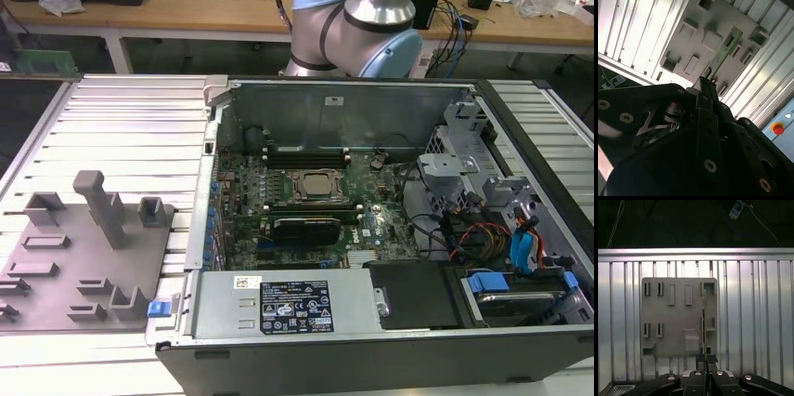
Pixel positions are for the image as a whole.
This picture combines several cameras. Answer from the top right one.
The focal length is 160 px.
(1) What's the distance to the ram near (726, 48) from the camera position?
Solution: 16 centimetres
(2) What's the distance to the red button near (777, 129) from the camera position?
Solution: 48 centimetres
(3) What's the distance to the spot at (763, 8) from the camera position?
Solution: 37 centimetres
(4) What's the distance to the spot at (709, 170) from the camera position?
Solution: 6 centimetres
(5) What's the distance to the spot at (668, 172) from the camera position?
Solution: 6 centimetres
